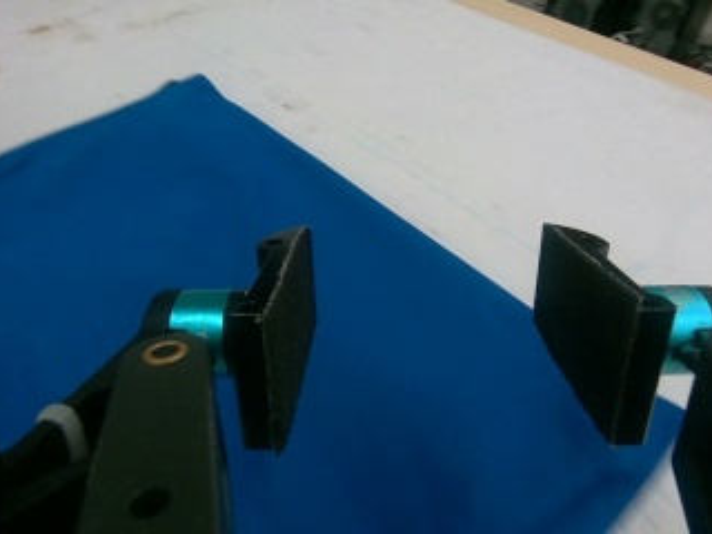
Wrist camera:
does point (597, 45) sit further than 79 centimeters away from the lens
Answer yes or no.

No

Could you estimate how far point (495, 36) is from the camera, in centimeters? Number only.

38.0

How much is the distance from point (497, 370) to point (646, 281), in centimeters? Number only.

9.3

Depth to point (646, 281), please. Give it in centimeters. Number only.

21.6

